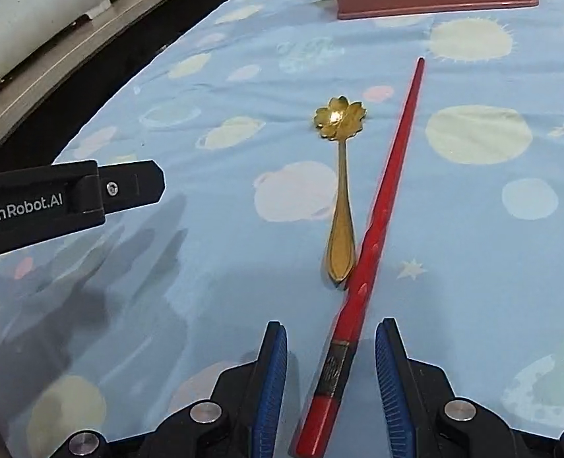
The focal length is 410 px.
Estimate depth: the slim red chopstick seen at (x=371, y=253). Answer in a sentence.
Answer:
The camera is separated from the slim red chopstick seen at (x=371, y=253) by 5.9 inches.
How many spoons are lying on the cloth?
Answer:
Just one
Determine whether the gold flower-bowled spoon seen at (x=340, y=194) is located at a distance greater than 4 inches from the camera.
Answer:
yes
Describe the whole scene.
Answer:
A blue cloth with pale planet-like shapes and stars covers the surface. A gold spoon with a flower-shaped bowl lies on it, next to a long, tapered red stick. Black gripper fingers reach in from the bottom, and another black piece of equipment with white lettering juts in from the left.
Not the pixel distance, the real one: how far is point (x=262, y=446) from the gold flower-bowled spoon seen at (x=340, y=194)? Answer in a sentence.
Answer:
A straight line from point (x=262, y=446) to the gold flower-bowled spoon seen at (x=340, y=194) would be 5.0 inches long.
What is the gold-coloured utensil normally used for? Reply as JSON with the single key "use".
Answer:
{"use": "stirring or scooping food and drinks"}
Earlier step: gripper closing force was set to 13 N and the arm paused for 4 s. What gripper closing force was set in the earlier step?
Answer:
13 N
